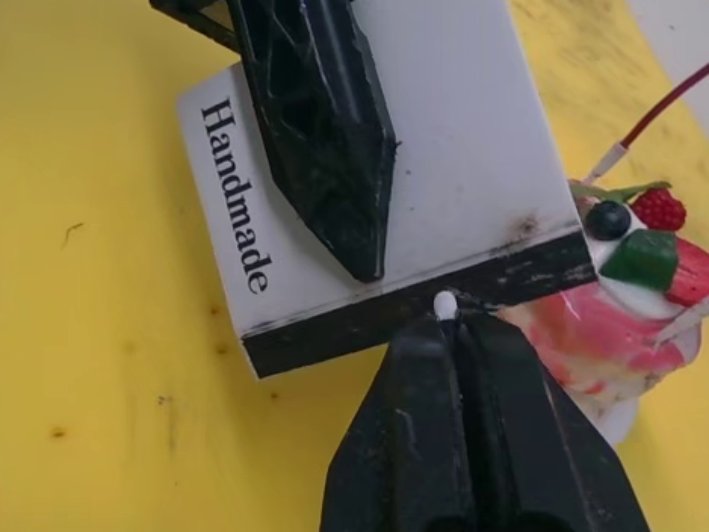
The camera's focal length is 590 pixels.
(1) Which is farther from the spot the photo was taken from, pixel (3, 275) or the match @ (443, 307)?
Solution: pixel (3, 275)
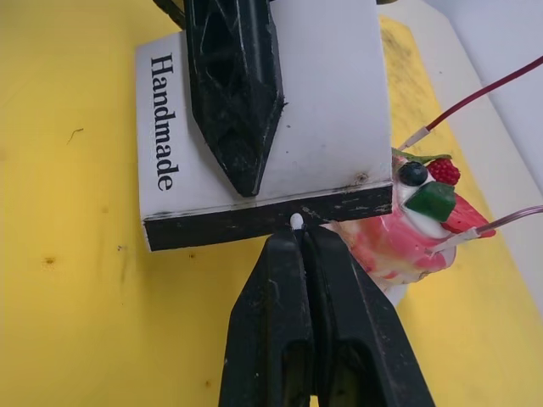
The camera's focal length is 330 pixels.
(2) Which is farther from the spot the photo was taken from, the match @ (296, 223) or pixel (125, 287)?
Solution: pixel (125, 287)
